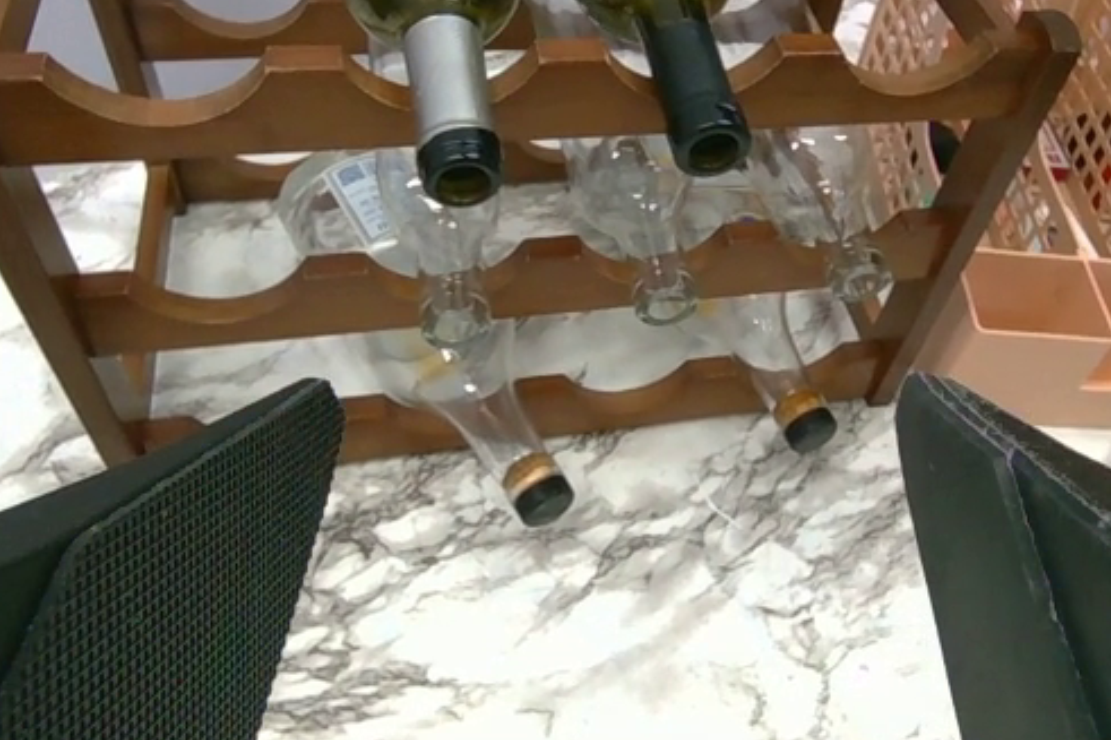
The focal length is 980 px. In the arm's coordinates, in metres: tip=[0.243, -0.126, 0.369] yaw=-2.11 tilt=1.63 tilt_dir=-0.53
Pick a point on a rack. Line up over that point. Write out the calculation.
Rack: at (148, 105)
Going straight down, the gripper lands: below the picture
Offset right in the picture ≈ -0.158 m
Offset up in the picture ≈ 0.191 m
Picture right, in the arm's axes = (cos(yaw), sin(yaw)) = (cos(-2.11), sin(-2.11)) = (-0.513, -0.858)
Picture up, in the arm's axes = (-sin(yaw), cos(yaw)) = (0.858, -0.513)
Move = offset right · picture right + offset up · picture up = -0.158 · (-0.513, -0.858) + 0.191 · (0.858, -0.513) = (0.245, 0.038) m
New position = tip + move = (0.243, -0.126) + (0.245, 0.038) = (0.488, -0.088) m
Length of the move = √(0.245² + 0.038²) = 0.248 m
Already lined up (within 0.02 m)? 0.248 ≥ 0.02, so no
